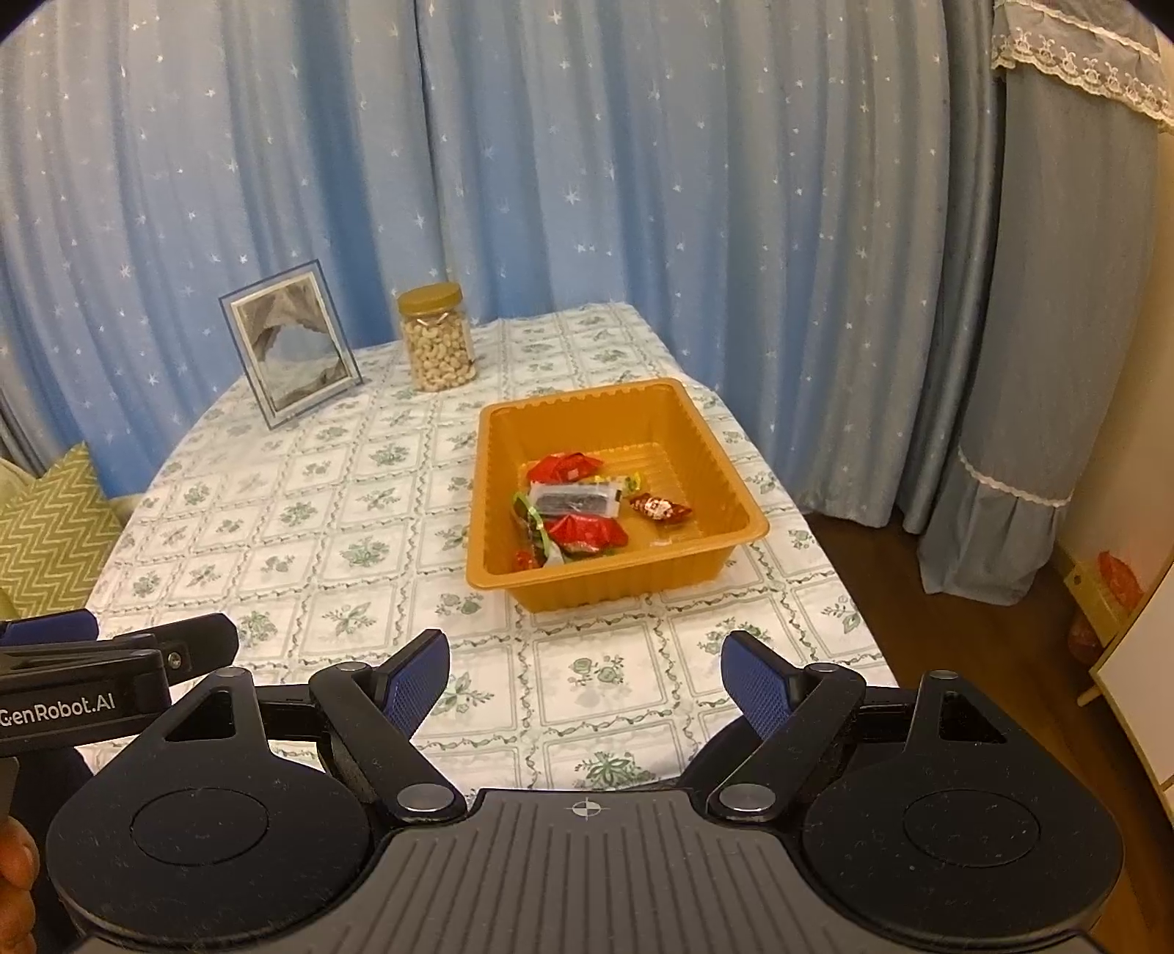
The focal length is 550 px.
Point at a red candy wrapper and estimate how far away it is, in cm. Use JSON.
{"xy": [560, 468], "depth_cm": 53.9}
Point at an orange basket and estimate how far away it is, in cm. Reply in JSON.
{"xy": [646, 425], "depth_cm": 58.6}
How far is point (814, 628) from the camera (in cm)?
37.5
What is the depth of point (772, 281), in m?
0.994
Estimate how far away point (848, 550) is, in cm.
145.8
